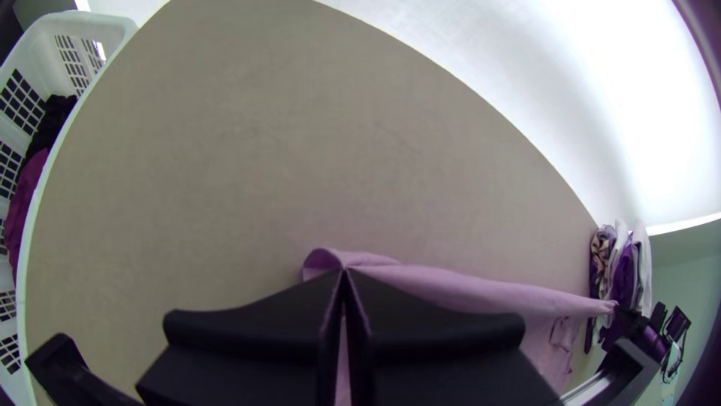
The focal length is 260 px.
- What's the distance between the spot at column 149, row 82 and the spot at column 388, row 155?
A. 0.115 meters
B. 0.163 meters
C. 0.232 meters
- C.
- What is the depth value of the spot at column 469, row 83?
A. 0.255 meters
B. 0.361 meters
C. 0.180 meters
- B.
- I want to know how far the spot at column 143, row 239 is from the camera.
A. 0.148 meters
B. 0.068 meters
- A.
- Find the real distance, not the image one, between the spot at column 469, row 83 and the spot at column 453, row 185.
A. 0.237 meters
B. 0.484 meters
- A.
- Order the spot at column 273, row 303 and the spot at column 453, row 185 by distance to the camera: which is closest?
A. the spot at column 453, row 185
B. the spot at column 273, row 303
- B.
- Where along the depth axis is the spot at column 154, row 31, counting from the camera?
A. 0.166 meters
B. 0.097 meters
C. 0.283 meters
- A.
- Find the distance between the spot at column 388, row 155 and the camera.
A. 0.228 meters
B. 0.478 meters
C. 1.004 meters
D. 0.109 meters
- A.
